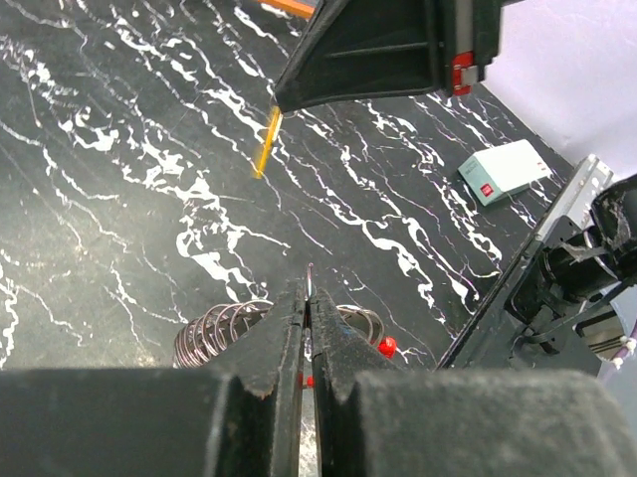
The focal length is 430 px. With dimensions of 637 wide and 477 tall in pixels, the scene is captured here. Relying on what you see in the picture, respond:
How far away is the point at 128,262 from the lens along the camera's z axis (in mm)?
300

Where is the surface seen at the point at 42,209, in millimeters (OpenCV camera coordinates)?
(-191, -20, 294)

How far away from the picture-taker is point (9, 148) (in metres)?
0.306

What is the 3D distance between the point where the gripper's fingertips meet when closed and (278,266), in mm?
200

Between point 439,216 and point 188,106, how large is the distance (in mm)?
274

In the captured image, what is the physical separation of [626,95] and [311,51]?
599 mm

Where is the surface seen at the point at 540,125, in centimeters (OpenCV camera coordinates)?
(34.8, -17.6, 67.3)

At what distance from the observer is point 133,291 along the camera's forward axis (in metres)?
0.291

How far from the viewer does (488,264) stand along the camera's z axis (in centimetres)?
45.0

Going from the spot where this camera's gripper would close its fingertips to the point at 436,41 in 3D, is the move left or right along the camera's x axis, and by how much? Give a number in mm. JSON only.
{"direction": "right", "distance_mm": 54}

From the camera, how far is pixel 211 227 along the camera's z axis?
0.341 meters

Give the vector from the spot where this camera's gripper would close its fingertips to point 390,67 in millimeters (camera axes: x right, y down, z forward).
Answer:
(39, -101, 58)

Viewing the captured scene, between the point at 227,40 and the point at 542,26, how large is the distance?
45.3 centimetres

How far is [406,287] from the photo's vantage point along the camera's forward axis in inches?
15.36

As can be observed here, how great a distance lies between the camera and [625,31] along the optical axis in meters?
0.562

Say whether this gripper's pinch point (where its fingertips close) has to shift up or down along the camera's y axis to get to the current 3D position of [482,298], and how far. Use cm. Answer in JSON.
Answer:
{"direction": "down", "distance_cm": 4.0}

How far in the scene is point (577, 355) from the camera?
1.426ft

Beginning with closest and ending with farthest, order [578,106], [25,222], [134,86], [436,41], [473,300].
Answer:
[436,41]
[25,222]
[134,86]
[473,300]
[578,106]

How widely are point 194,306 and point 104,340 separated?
0.061 meters

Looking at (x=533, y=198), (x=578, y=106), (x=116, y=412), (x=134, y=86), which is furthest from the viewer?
(x=578, y=106)

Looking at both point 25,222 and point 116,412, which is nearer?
point 116,412

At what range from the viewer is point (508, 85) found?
0.678 m

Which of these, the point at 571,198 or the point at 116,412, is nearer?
the point at 116,412

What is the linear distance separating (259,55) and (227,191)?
0.195 meters

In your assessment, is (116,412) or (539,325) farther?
(539,325)

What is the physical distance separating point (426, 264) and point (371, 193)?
89mm

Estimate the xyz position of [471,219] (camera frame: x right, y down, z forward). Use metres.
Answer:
(0.169, -0.021, 0.477)
